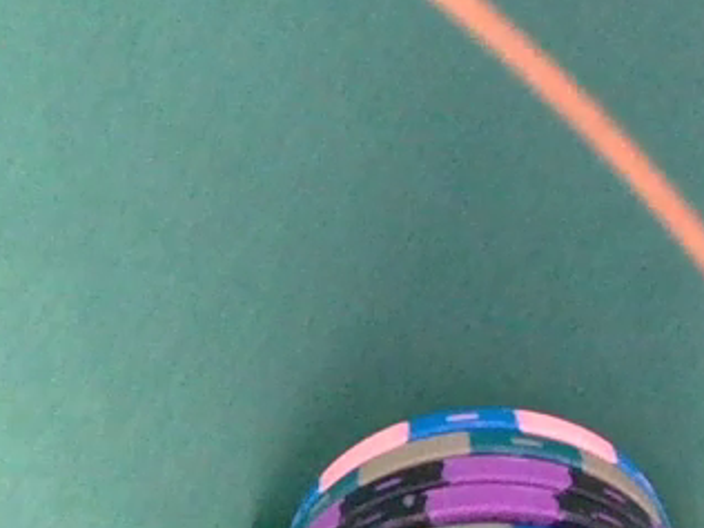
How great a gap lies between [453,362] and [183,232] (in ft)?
0.099

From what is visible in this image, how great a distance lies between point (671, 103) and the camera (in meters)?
0.084

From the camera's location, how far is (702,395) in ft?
0.294

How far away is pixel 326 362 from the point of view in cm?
9.1

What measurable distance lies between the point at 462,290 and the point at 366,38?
27 millimetres

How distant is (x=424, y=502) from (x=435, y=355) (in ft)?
0.057

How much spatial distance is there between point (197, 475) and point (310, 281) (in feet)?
0.080

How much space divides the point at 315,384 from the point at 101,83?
0.118 feet

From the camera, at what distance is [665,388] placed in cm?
9.0

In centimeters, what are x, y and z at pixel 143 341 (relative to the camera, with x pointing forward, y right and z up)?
(9.1, -2.1, -0.8)

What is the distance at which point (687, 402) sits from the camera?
90 mm

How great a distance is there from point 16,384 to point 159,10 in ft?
0.132

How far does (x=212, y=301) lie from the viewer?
90 mm

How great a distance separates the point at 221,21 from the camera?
0.085 metres

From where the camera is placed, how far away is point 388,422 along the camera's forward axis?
9.2 centimetres

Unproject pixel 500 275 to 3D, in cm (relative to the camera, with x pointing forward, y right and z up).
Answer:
(8.8, 1.5, -0.1)

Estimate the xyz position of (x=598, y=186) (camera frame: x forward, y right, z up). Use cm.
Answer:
(8.6, 2.5, 0.8)

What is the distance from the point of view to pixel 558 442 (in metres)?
0.084
